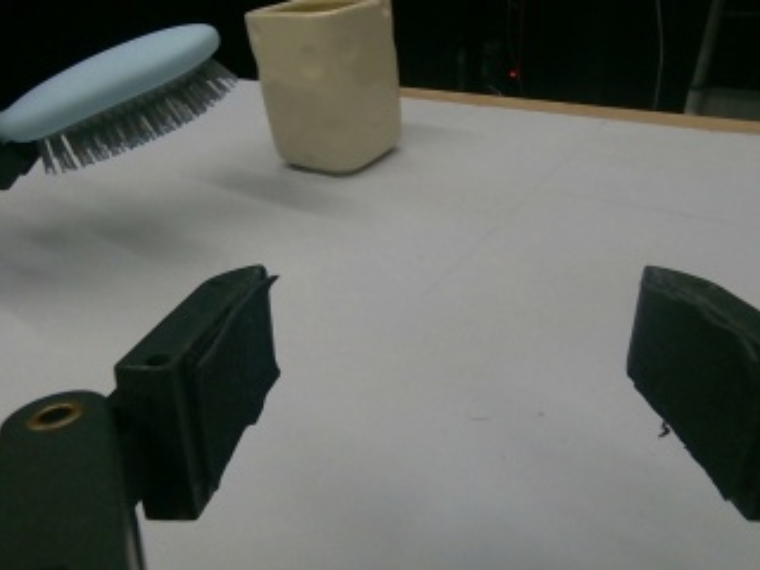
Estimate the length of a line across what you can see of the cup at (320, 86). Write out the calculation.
Real size ≈ 9.5 cm
Edges: (262, 93), (397, 79)
Size in the image = √((397 − 262)² + (93 − 79)²) = 136 px
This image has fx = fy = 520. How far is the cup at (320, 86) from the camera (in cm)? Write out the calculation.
Distance = focal length × real size ÷ size in the image = 520 × 9.5 ÷ 136 = 36.3 cm
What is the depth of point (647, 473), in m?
0.16
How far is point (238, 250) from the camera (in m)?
0.30
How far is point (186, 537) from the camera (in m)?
0.15
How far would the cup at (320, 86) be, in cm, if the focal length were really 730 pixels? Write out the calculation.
Distance = focal length × real size ÷ size in the image = 730 × 9.5 ÷ 136 = 51.0 cm
